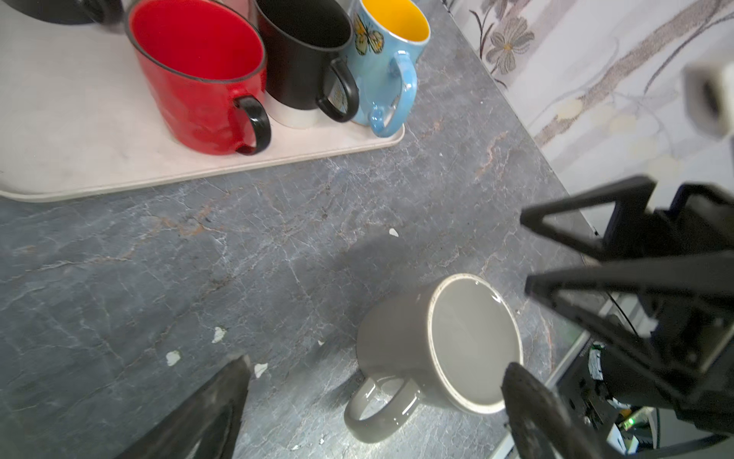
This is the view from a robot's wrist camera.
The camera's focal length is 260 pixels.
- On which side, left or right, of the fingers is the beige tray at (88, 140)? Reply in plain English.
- The beige tray at (88, 140) is positioned to the gripper's left.
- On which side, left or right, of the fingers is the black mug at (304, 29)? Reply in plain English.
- The black mug at (304, 29) is positioned to the gripper's left.
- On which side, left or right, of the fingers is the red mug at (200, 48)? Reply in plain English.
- The red mug at (200, 48) is positioned to the gripper's left.
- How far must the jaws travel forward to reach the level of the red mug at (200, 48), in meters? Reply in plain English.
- The axial distance from the jaws to the red mug at (200, 48) is 0.210 meters.
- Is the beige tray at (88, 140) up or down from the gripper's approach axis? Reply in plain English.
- To aim directly at the beige tray at (88, 140), the end effector must shift, in its own frame, up.
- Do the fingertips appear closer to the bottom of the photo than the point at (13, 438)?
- No.
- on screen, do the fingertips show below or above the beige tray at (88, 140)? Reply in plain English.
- In the picture, the fingertips are below the beige tray at (88, 140).
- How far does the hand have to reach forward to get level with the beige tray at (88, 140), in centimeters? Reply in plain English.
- The forward offset of the beige tray at (88, 140) from the gripper's fingertips along the tool axis is 15.9 centimeters.
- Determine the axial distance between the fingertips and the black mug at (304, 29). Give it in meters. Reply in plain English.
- The forward offset of the black mug at (304, 29) from the gripper's fingertips along the tool axis is 0.268 meters.
